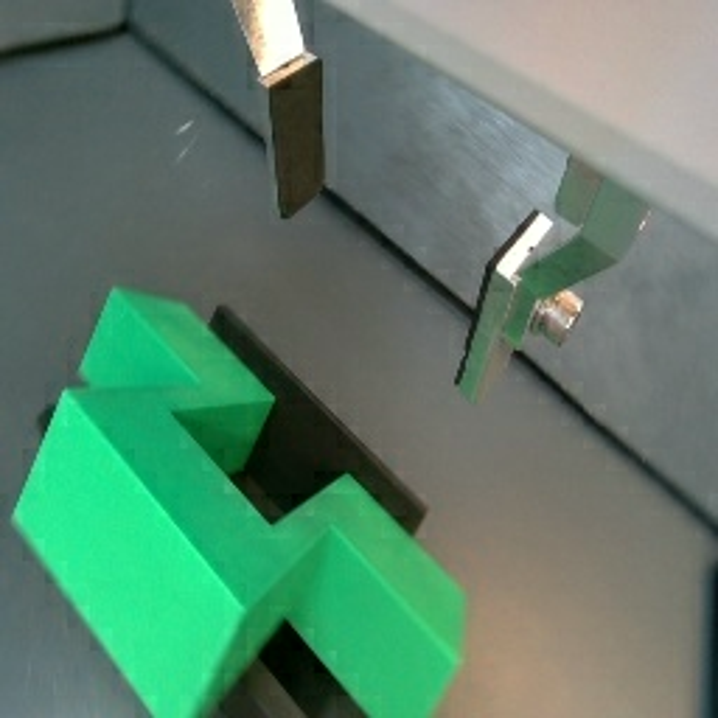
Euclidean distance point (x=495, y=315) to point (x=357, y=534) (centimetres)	7.4
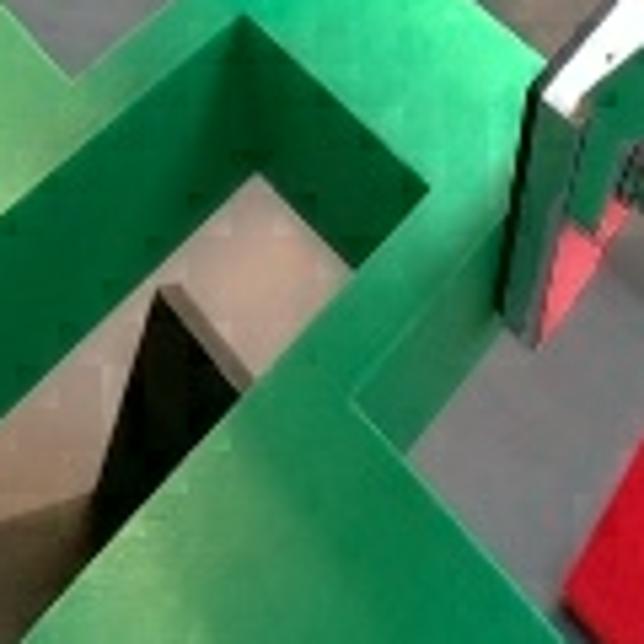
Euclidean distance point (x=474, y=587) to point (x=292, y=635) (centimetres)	2.1
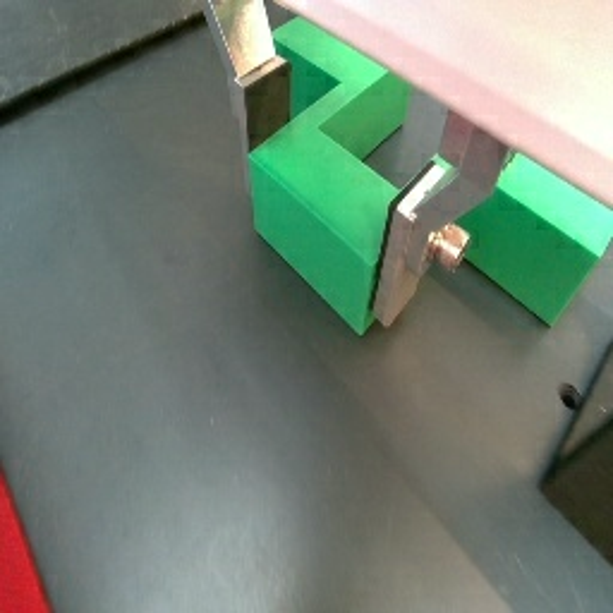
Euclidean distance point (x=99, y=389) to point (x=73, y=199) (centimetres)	8.4
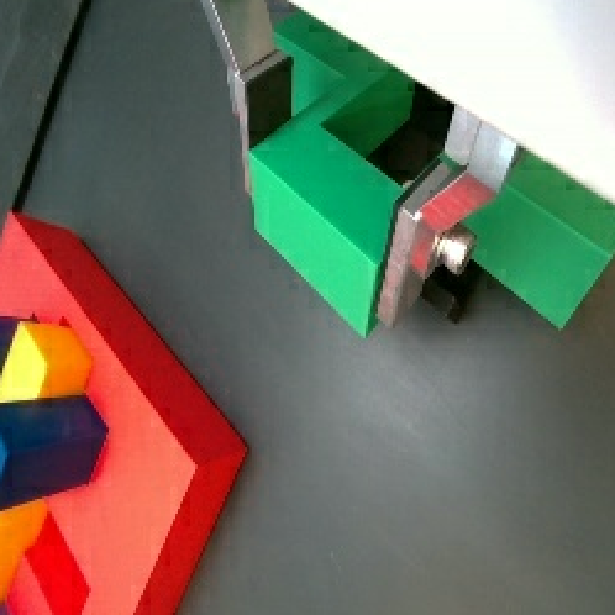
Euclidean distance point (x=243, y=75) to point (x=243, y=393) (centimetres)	15.8
